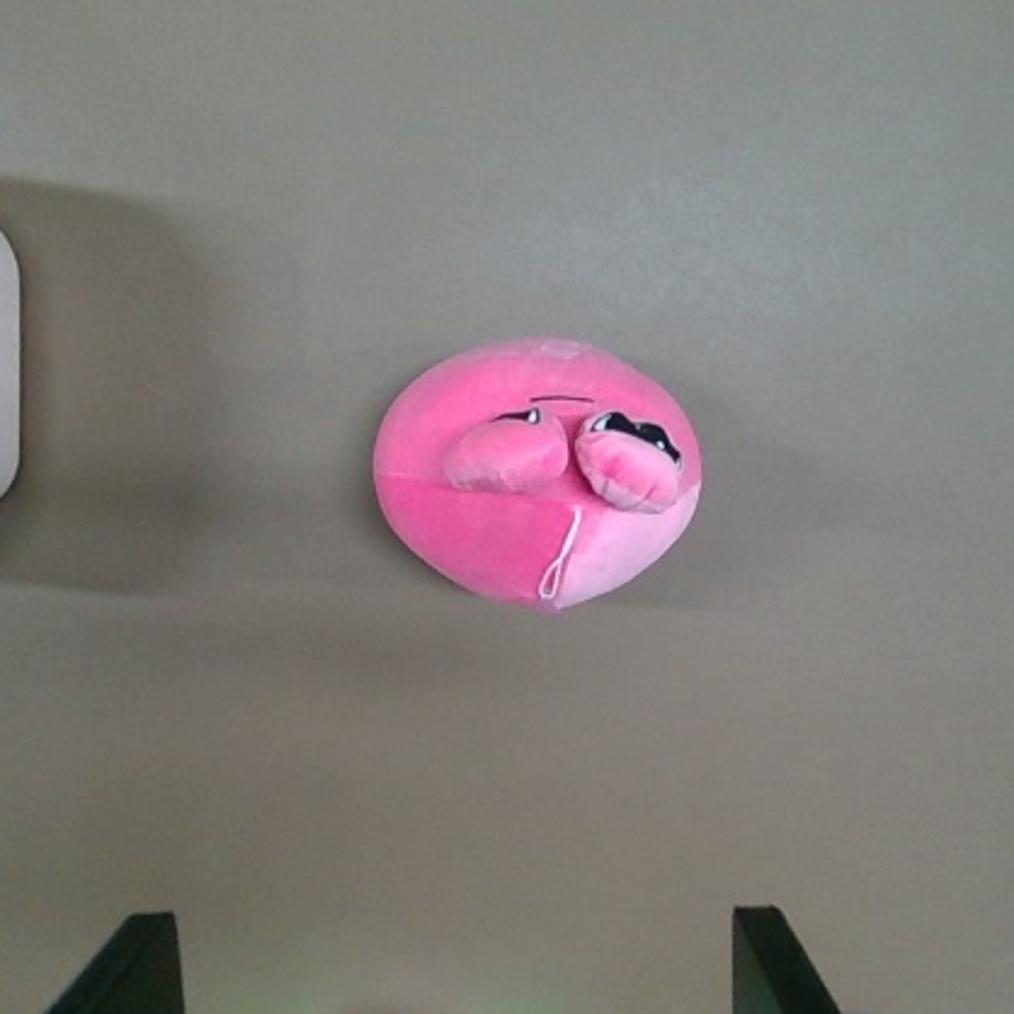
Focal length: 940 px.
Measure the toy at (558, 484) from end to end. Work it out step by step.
True size ≈ 17.1 cm
Endpoints: (410, 386), (661, 553)
Size in the image = sqrt((661 - 410)^2 + (553 - 386)^2) = 301 px
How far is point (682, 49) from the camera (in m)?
0.557
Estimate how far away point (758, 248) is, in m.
0.584
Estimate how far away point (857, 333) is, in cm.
59.6
